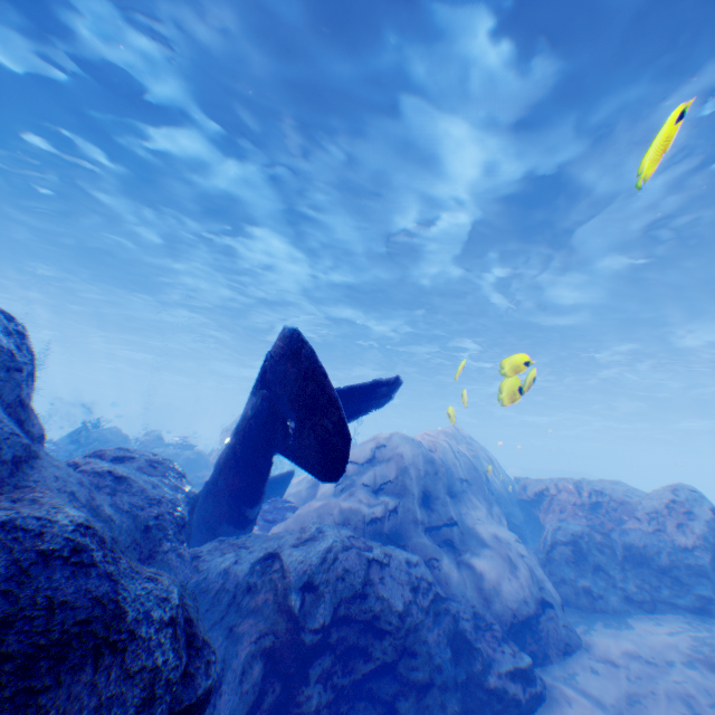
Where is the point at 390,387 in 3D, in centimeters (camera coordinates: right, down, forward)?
(60, 54, 646)

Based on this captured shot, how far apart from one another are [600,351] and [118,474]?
27627mm

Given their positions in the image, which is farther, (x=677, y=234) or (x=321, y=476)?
(x=677, y=234)

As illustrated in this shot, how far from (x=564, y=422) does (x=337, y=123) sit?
4862 cm

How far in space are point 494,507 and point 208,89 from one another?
15031mm

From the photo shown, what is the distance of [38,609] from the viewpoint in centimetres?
198

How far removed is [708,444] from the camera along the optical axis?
47969 millimetres

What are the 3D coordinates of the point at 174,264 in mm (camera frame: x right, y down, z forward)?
(-10514, -5370, 20578)

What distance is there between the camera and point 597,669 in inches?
264

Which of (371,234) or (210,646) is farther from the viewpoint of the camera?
(371,234)

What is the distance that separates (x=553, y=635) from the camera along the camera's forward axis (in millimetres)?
7410

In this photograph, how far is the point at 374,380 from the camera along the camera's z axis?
6.00 meters

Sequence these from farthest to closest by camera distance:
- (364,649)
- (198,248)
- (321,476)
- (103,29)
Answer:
(198,248) > (103,29) > (364,649) > (321,476)

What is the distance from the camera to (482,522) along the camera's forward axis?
9.46 meters

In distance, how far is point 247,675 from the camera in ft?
15.2

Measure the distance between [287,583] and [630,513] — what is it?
10207 millimetres

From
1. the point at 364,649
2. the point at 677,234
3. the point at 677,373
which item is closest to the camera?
the point at 364,649

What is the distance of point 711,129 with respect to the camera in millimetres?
9609

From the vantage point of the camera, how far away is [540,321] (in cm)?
2125

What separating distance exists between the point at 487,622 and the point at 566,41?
1261 cm

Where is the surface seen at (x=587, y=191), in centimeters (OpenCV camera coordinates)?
(774, -559, 1205)

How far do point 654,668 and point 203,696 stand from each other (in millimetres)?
8325

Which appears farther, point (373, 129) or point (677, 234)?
point (677, 234)
